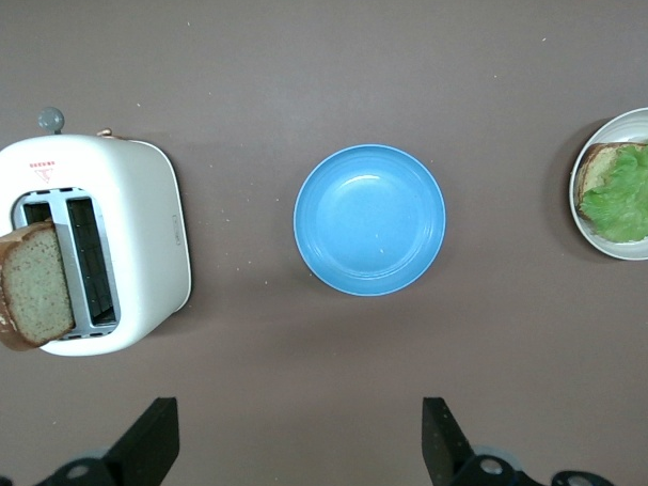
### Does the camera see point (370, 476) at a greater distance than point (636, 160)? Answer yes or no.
yes

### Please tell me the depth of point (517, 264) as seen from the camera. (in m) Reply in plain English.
Its depth is about 0.575 meters.

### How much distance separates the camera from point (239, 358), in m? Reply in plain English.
Depth: 0.593 meters.

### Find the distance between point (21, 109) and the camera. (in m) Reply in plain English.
The depth is 0.537 meters.

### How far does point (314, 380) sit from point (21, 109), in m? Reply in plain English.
It's about 0.534 meters.

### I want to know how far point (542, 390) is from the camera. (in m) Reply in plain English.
It's about 0.604 meters away.

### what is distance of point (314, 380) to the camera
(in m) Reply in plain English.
0.599 meters from the camera.

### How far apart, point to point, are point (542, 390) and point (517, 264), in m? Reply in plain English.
Roughly 0.199 meters.

